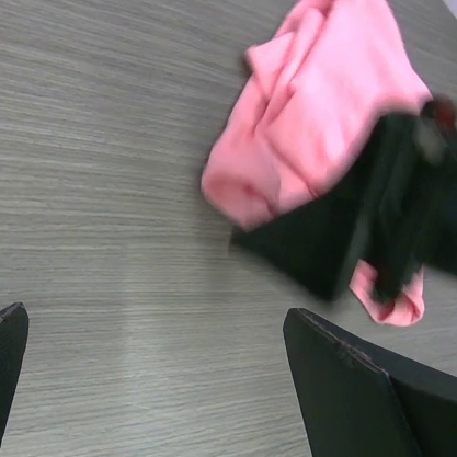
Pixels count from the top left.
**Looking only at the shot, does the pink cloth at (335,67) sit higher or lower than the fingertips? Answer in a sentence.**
In the shot, the pink cloth at (335,67) appears higher than the fingertips.

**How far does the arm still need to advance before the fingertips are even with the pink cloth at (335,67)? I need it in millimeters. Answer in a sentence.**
In the pointing direction, the distance still to close between the jaws and the pink cloth at (335,67) is 267 millimeters.

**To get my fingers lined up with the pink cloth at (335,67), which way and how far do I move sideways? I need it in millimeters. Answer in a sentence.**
The left/right gap between the gripper fingers and the pink cloth at (335,67) measures 142 millimeters right.

